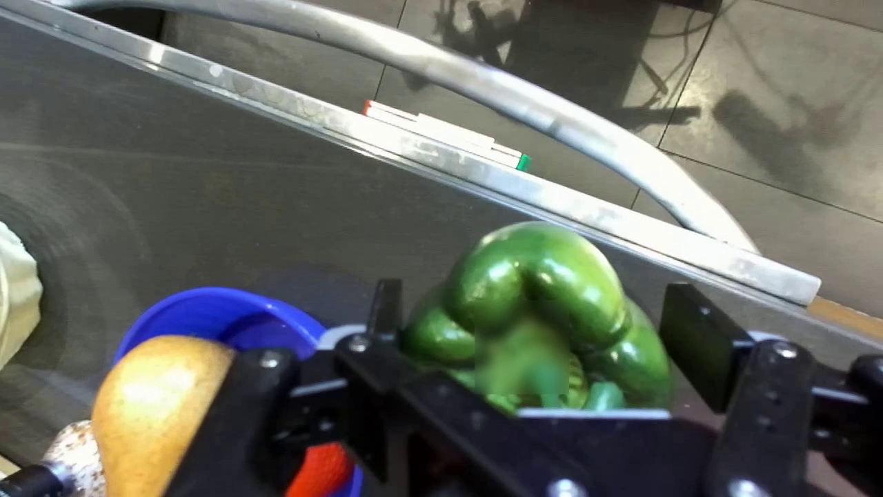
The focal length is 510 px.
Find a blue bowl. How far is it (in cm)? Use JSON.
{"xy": [214, 307], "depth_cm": 24.7}
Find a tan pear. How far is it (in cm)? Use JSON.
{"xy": [159, 407], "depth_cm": 21.6}
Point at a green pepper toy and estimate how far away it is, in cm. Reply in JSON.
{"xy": [534, 269], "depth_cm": 13.8}
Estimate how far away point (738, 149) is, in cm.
100.9
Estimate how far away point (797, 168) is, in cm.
98.7
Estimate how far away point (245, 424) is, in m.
0.091
